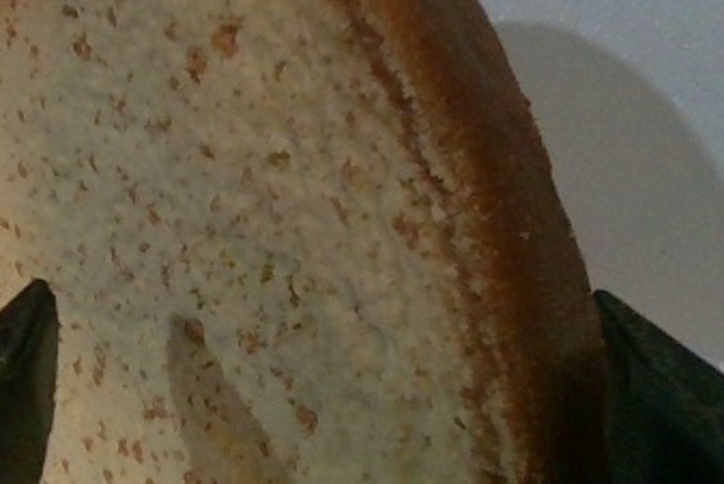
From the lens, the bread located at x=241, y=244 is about 10 cm away.
